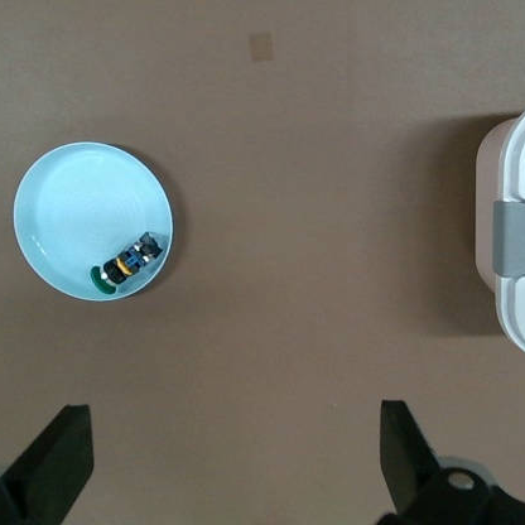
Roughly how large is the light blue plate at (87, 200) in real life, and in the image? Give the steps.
Physical size ≈ 18.5 cm
Edge pixels: (14, 221), (172, 221)
Size in the image = 172 - 14 = 158 px
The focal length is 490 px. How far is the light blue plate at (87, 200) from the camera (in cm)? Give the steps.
Distance = focal length · physical size / size in the image = 490 · 18.5 / 158 = 57.4 cm
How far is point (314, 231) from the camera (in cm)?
56.5
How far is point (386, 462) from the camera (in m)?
0.143
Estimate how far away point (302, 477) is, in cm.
62.9
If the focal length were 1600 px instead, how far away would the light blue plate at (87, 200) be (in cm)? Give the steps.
Distance = focal length · physical size / size in the image = 1600 · 18.5 / 158 = 187.3 cm
